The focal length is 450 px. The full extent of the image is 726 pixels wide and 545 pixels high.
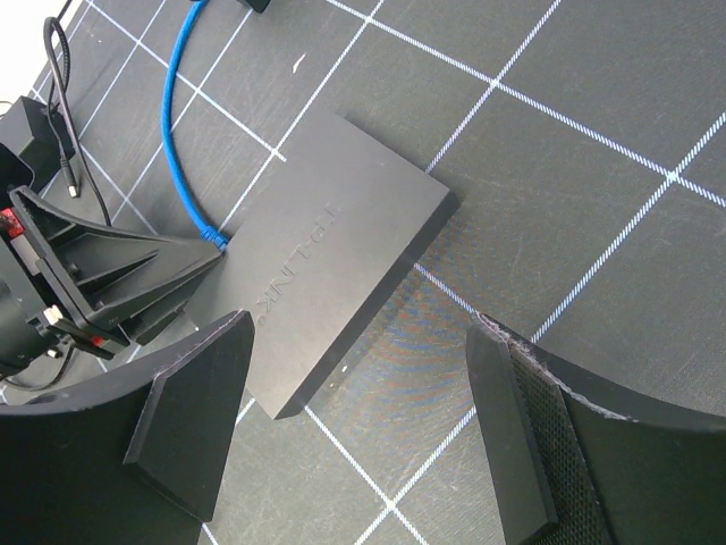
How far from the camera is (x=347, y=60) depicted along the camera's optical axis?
0.296 metres

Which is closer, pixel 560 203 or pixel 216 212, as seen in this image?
pixel 560 203

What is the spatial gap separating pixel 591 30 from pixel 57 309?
1.043 ft

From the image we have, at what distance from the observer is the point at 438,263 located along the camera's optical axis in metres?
0.247

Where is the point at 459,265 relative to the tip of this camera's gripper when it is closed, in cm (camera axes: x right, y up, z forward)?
(5.5, 2.2, 9.3)

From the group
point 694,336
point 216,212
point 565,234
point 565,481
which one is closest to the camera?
point 565,481

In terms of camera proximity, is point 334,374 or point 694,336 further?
point 334,374

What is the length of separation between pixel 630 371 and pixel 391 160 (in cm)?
15.5

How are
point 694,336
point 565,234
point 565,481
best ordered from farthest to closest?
point 565,234
point 694,336
point 565,481

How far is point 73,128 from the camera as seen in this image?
396mm

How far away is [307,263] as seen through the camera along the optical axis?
25.3 centimetres

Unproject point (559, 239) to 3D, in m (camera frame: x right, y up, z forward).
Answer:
(0.098, 0.017, 0.223)

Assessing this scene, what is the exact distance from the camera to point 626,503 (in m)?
0.062

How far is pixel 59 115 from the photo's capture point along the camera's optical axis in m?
0.420

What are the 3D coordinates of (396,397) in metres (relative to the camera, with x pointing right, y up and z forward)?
(0.017, -0.069, 0.245)

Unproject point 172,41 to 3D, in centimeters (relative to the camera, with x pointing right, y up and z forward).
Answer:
(-16.4, 19.7, 37.7)

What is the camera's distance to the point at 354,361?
25.9 cm

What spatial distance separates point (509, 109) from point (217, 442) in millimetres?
220

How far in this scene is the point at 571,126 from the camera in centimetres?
22.9

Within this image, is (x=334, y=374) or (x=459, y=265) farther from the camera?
(x=334, y=374)

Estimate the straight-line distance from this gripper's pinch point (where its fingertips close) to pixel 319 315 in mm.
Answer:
98

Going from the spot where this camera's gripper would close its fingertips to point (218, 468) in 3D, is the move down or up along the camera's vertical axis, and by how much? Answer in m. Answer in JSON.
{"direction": "down", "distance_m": 0.035}

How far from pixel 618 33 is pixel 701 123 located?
0.063 meters

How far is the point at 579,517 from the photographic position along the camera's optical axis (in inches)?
2.93

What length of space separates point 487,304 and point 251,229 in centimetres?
14.7

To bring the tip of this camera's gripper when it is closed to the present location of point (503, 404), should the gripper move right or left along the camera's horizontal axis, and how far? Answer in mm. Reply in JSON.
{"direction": "right", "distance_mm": 38}

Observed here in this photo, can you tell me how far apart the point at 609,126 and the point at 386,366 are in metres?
0.171
